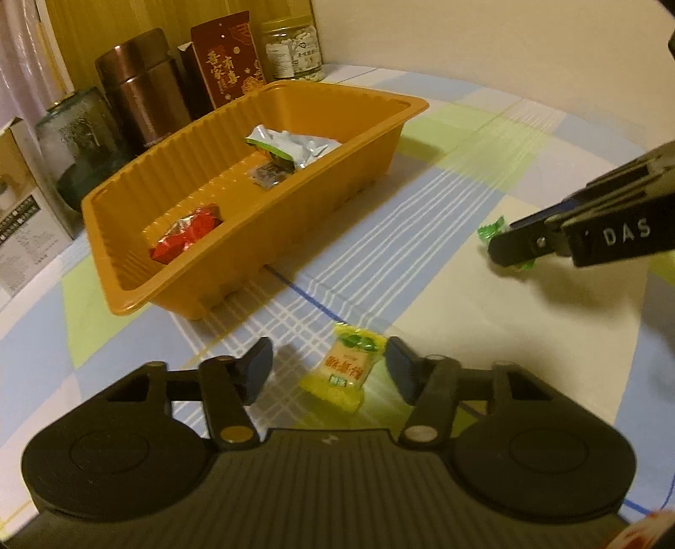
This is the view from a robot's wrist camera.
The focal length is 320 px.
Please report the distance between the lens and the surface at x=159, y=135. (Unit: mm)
364 millimetres
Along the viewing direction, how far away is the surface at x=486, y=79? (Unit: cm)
40.5 centimetres
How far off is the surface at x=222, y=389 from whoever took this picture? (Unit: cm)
7.9 centimetres
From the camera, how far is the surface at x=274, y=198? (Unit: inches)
6.5 inches
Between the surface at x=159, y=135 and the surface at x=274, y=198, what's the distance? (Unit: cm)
32.2 centimetres
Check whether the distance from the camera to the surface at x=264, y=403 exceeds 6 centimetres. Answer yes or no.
Yes
